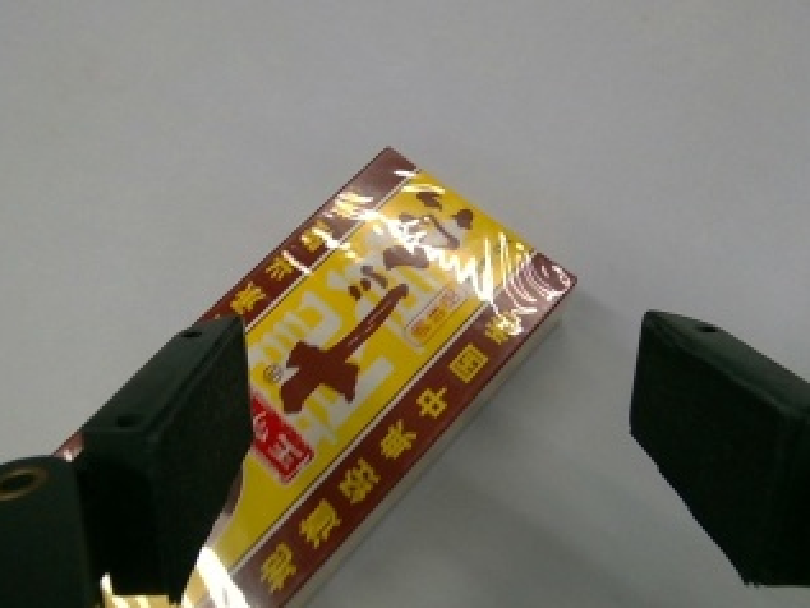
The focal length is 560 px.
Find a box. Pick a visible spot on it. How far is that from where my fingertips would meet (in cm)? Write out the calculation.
Where the fingertips would meet: at (439, 338), depth ≈ 11.2 cm
Box: at (397, 305), depth ≈ 12.3 cm
Forward = object depth - fingertip depth = 12.3 - 11.2 = 1.1 cm
Right of the fingertips ≈ -0.8 cm
Down from the fingertips ≈ -0.7 cm
Total distance = sqrt(forward^2 + right^2 + down^2) = sqrt(1.1^2 + (-0.8)^2 + (-0.7)^2) = 1.5 cm
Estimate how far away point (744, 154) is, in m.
0.158
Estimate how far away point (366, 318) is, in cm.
12.2
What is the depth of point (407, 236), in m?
0.129
